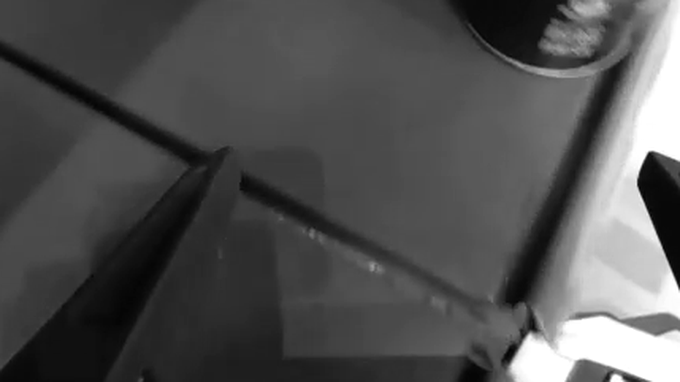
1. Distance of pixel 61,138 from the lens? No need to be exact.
approximately 0.17m
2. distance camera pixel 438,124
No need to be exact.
approximately 0.16m
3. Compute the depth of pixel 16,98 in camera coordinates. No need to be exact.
approximately 0.17m
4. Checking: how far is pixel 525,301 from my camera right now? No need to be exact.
approximately 0.15m
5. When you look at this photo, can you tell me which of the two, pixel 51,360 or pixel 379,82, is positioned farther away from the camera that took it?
pixel 379,82
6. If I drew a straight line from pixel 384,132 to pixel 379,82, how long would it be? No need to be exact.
approximately 0.02m
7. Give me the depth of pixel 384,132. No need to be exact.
approximately 0.16m
